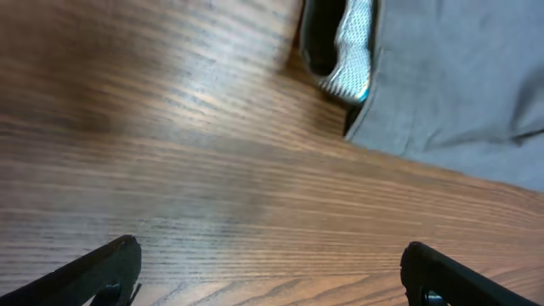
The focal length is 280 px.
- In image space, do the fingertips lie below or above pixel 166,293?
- above
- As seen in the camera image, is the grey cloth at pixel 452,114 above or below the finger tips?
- above
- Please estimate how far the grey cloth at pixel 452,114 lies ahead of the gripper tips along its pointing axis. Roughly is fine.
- 12 cm
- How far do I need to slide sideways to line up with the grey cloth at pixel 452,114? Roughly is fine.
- 13 cm to the right
